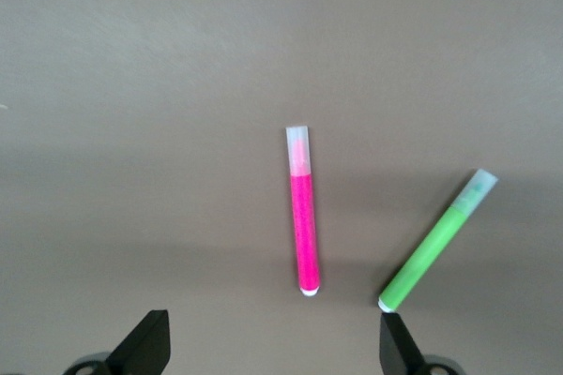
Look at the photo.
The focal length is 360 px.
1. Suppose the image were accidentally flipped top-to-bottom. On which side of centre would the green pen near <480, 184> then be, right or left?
right
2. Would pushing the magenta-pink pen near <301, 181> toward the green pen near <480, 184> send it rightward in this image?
yes
